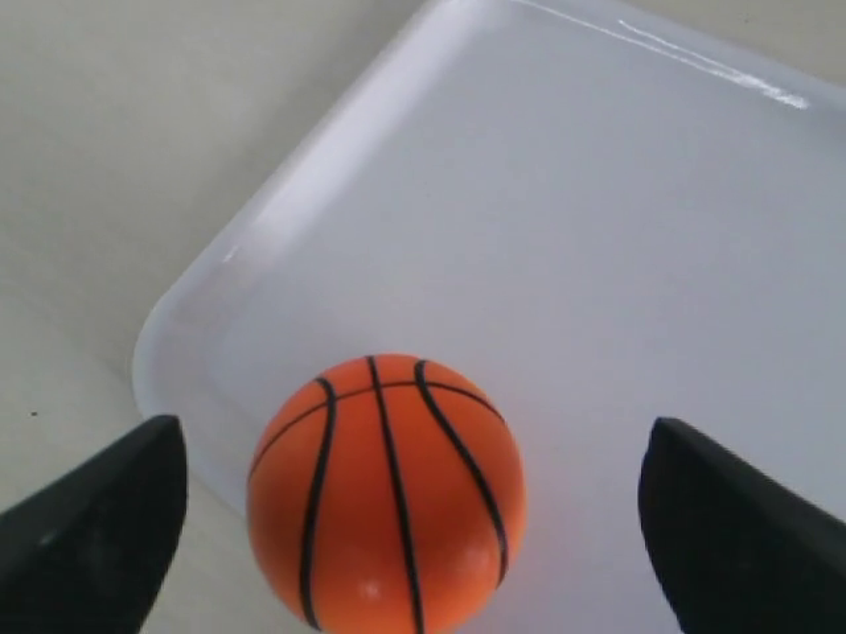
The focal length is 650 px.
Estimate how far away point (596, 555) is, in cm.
15.5
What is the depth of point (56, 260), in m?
0.216
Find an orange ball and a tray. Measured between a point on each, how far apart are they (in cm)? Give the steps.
Orange ball: at (386, 493), depth ≈ 11.5 cm
Tray: at (635, 213), depth ≈ 18.8 cm
Offset in the image plane ≈ 8.9 cm
Depth offset = 18.8 − 11.5 = 7.3 cm
Distance = √(offset in the image plane² + depth offset²) = √(8.9² + 7.3²) = 11.5 cm
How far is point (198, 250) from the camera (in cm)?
20.8
